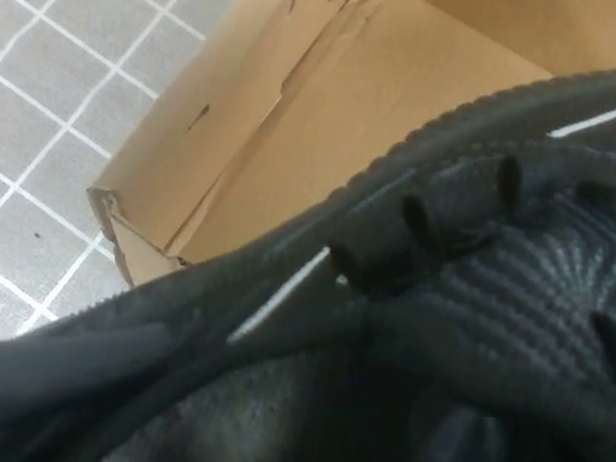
Query: Quick check: how far is the shoe near x=518, y=261 from the spot at pixel x=449, y=206?
Result: 1.4 cm.
Query: So how far away from us is the shoe near x=518, y=261 in this picture?
Result: 11.6 cm.
Query: Give me the range from the camera to the spot at pixel x=349, y=102.
Result: 43.9 cm.
Query: The spot at pixel x=449, y=206 and the spot at pixel x=184, y=251: which one is nearer to the camera?
Result: The spot at pixel x=449, y=206.
